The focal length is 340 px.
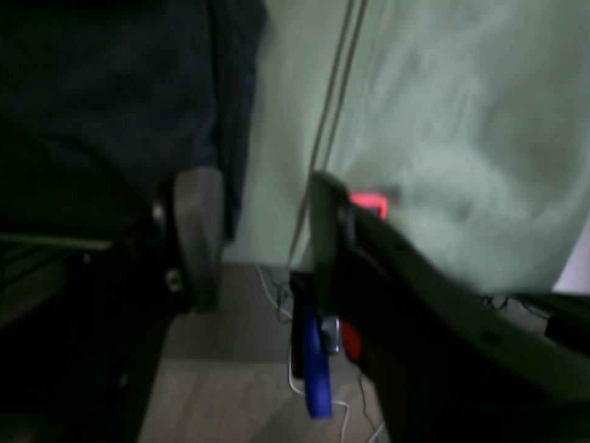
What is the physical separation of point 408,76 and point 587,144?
0.426 ft

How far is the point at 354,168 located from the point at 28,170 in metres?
0.164

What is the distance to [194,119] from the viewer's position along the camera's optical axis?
0.164 m

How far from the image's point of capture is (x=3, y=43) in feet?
0.455

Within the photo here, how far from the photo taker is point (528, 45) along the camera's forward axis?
20.7cm

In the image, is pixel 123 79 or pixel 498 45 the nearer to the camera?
pixel 123 79

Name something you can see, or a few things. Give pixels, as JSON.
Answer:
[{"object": "red clamp", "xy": [369, 202]}]

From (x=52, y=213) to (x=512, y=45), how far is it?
267 millimetres

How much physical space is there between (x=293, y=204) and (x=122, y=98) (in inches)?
3.96

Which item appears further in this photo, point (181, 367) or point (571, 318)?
point (181, 367)

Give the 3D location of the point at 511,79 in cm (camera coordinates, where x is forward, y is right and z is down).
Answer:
(20.8, 12.5, -8.3)

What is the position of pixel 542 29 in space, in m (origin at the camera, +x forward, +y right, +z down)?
(0.208, 0.143, -0.112)

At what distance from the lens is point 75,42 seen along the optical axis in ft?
0.480

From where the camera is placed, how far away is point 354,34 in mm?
180

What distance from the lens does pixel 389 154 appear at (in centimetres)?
19.4

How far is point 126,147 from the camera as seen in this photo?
157 millimetres

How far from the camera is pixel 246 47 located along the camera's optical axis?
16.7 centimetres

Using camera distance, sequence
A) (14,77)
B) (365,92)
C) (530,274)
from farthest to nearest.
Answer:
(530,274) > (365,92) > (14,77)
